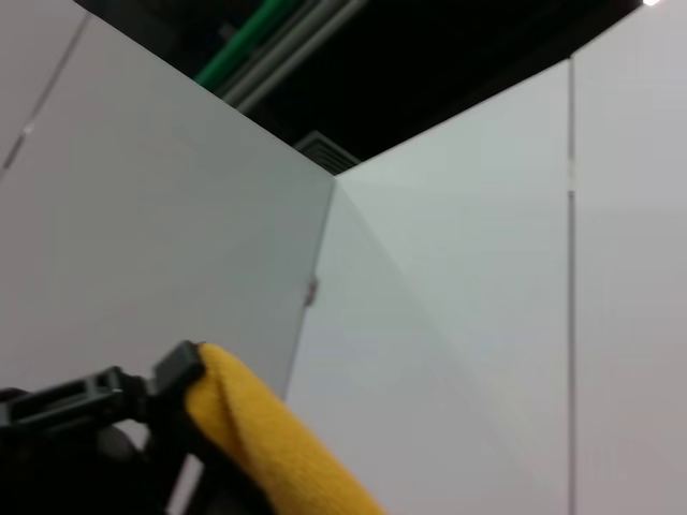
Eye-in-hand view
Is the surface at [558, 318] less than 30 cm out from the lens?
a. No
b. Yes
a
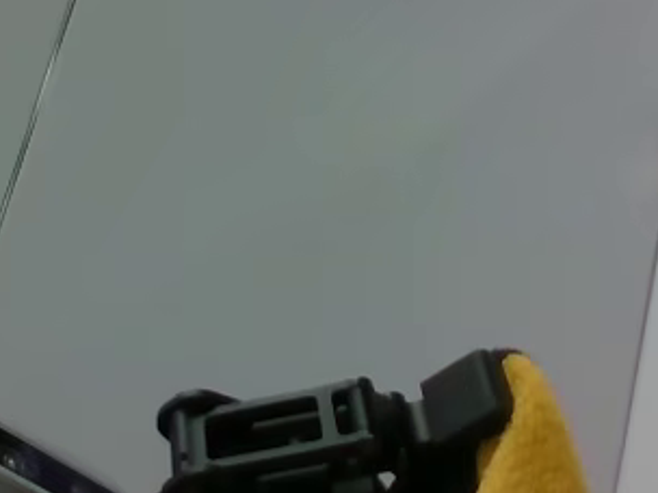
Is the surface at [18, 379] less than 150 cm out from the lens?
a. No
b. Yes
b
